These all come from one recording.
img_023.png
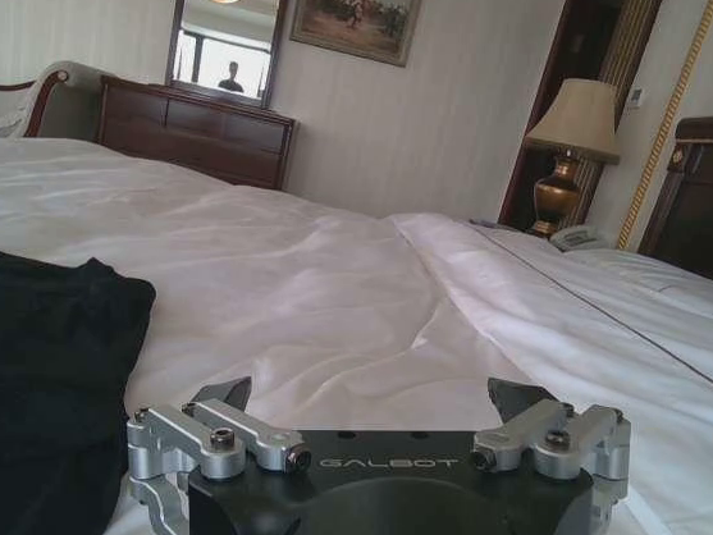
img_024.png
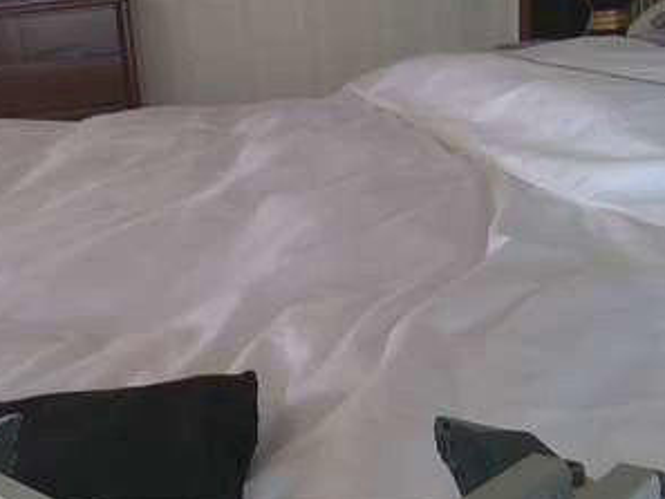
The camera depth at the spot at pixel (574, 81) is 1.0 meters.
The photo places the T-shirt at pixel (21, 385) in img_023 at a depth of 0.3 meters.
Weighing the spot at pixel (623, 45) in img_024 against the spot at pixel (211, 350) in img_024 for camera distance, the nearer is the spot at pixel (211, 350) in img_024.
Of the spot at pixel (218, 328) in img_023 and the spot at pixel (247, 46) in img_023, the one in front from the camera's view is the spot at pixel (218, 328) in img_023.
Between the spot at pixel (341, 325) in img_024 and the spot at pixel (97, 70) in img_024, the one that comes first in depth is the spot at pixel (341, 325) in img_024.
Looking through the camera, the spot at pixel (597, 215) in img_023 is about 2.4 meters away.
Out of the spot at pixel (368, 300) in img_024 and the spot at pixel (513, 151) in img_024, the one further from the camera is the spot at pixel (513, 151) in img_024.
